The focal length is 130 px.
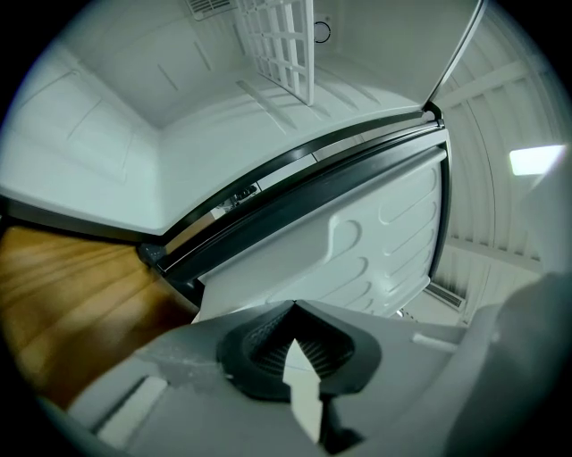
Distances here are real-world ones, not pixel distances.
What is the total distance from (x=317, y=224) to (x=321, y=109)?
4.95 inches

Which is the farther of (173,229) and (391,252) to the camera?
(391,252)

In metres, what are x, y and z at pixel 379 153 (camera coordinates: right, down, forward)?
(0.084, -0.075, 0.105)

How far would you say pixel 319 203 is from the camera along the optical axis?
11.6cm

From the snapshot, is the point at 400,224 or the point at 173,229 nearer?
the point at 173,229

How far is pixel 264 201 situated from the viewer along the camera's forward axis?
0.111 metres

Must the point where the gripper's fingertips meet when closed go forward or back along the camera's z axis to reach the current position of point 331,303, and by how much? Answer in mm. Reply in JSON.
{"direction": "forward", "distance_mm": 87}

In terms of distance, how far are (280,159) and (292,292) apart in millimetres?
158

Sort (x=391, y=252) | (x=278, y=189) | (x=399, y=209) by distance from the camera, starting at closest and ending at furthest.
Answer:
1. (x=278, y=189)
2. (x=399, y=209)
3. (x=391, y=252)

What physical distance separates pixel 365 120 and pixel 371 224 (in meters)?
0.124

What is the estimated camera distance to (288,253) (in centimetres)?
10.1

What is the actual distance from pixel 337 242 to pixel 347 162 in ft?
0.284

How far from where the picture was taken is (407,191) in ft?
0.475

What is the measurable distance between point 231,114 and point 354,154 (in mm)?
145

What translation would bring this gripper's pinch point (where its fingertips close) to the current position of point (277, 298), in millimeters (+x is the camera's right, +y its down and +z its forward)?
(-26, 35, 57)

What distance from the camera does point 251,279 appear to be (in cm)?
9.7

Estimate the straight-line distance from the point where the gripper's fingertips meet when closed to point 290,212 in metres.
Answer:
0.071

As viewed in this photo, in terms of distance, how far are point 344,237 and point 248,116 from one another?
0.177 m

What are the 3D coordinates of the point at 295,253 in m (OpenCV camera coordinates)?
(0.003, 0.015, 0.098)

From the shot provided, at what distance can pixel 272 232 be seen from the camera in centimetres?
12.0

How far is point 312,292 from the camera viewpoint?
6.95 inches

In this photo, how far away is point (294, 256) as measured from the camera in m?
0.096

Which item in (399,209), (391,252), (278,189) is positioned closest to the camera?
(278,189)

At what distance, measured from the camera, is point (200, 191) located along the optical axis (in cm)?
11.4

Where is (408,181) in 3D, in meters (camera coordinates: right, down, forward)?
(0.155, -0.067, 0.138)

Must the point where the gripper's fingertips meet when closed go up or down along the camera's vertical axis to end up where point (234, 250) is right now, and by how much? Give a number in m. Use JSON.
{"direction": "up", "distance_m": 0.037}

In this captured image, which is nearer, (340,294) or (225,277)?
(225,277)
